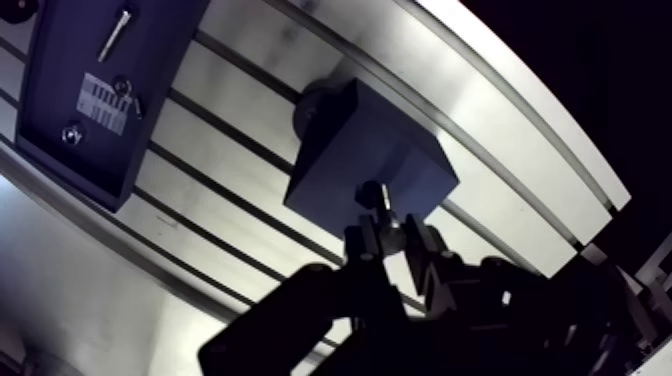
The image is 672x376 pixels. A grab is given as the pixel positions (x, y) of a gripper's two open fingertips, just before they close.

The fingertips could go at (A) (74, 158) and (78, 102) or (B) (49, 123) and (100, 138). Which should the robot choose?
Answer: B

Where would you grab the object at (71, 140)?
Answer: [[59, 117], [90, 150]]

